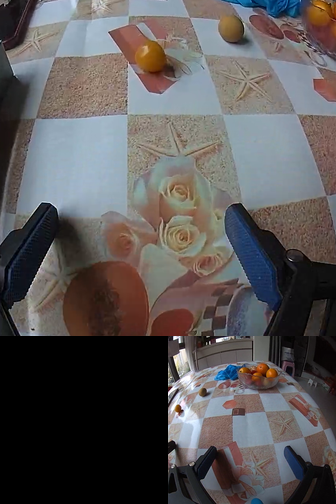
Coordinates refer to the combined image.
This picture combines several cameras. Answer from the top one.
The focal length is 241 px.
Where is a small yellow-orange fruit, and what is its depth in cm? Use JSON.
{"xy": [150, 56], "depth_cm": 16.3}
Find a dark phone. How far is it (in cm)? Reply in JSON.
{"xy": [5, 16], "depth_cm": 22.9}
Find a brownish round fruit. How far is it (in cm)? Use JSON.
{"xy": [231, 27], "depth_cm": 18.9}
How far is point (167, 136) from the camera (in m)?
0.15
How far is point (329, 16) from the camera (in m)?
0.17
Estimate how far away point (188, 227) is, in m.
0.12
